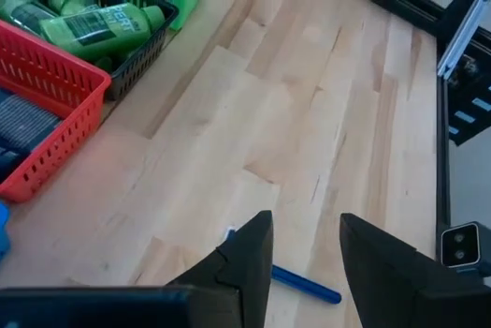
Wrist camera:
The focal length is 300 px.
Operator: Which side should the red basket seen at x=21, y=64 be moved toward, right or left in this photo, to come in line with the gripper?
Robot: right
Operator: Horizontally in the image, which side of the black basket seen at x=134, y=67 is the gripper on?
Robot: right
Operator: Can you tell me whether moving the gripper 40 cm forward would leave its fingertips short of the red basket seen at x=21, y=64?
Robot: no
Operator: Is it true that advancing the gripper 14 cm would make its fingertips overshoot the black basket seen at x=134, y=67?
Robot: no
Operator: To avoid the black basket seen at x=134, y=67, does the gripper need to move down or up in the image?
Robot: down
